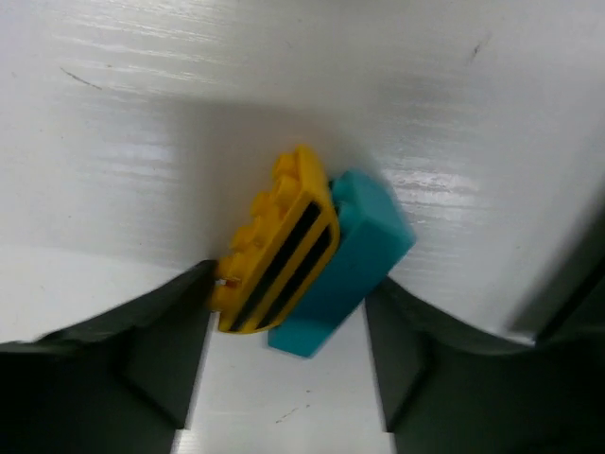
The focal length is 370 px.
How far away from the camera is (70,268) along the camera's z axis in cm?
14.8

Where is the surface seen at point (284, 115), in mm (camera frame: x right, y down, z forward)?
(-6, -36, 118)

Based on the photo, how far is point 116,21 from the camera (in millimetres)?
100

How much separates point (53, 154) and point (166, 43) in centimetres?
5.4

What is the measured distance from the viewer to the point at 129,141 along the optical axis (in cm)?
11.9

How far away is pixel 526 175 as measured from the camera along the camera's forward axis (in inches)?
5.42

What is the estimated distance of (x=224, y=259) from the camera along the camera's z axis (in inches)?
5.75

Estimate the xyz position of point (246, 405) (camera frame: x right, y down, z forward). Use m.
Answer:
(-0.033, 0.103, 0.217)

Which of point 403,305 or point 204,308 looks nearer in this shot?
point 403,305

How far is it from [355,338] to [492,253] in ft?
0.248

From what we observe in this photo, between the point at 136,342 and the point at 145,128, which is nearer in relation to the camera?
the point at 136,342

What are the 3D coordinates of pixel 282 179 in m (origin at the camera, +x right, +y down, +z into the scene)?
(-0.006, -0.015, 0.112)

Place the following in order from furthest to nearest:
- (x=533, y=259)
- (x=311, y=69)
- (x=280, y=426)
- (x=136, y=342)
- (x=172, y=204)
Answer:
1. (x=280, y=426)
2. (x=533, y=259)
3. (x=172, y=204)
4. (x=311, y=69)
5. (x=136, y=342)

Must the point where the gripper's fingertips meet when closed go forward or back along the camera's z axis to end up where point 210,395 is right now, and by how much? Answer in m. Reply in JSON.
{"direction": "forward", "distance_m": 0.059}

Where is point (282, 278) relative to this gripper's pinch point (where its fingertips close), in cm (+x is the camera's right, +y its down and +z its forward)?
(0.0, -0.2, -3.5)

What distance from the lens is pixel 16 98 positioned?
10.9 cm

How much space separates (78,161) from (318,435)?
0.219m

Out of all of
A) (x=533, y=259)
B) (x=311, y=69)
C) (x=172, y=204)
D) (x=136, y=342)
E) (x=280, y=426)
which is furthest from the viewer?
(x=280, y=426)

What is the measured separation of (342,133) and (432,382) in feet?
0.265

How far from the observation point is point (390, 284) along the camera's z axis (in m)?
0.117

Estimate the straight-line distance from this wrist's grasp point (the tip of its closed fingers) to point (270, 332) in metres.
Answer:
0.026

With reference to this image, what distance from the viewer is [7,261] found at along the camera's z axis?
14.4cm

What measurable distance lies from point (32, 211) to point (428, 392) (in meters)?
0.140

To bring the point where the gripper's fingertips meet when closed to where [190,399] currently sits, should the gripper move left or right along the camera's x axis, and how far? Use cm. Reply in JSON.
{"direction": "left", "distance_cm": 3.1}

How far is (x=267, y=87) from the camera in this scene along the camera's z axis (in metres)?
0.113

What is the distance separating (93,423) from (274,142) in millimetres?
90
